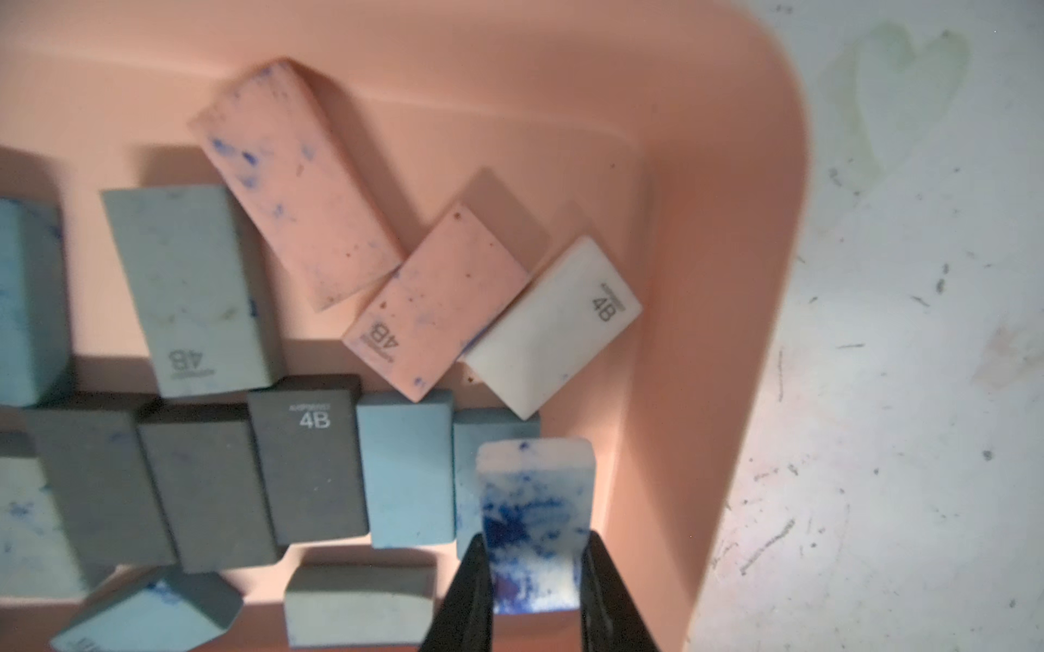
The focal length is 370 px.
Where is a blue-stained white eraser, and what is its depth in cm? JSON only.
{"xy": [534, 474], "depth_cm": 7.4}
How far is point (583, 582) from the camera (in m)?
0.081
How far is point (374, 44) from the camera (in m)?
0.073
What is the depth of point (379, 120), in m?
0.086
